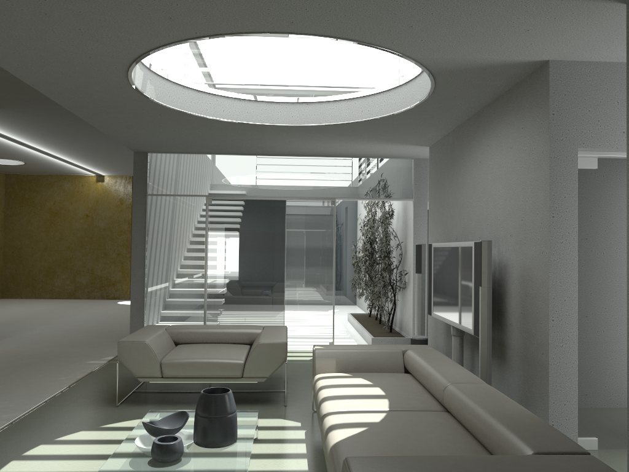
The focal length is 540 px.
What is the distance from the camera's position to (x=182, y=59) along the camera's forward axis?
15.1 feet

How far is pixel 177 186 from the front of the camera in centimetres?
752

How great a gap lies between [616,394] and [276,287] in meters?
4.54

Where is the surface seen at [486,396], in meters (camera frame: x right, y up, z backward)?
(0.94, -0.88, -3.00)

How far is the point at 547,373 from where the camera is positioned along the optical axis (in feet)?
12.1

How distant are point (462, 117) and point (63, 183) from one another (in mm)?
12199

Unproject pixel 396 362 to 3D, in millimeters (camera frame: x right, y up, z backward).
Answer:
(662, -1024, -4396)

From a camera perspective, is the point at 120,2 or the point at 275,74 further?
the point at 275,74

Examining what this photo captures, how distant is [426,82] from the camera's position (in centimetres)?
459

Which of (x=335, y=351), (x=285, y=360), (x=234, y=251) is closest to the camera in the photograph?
(x=335, y=351)

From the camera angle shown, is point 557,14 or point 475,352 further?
point 475,352

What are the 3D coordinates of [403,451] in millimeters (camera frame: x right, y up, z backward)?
(422, -1023, -2589)

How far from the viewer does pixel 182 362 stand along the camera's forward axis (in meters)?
4.75

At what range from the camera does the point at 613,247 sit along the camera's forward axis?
3.89 metres

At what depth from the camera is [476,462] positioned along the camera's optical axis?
2.08 meters

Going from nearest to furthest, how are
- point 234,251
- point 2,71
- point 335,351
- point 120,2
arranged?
point 120,2
point 335,351
point 2,71
point 234,251

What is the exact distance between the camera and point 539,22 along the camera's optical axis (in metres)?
3.12

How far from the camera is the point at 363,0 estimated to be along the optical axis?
2.87 meters

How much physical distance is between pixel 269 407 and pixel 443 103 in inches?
122

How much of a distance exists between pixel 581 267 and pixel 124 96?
12.9ft

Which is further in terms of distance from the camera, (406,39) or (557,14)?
(406,39)

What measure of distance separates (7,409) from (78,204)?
1076 centimetres

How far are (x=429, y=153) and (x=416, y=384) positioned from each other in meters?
4.12
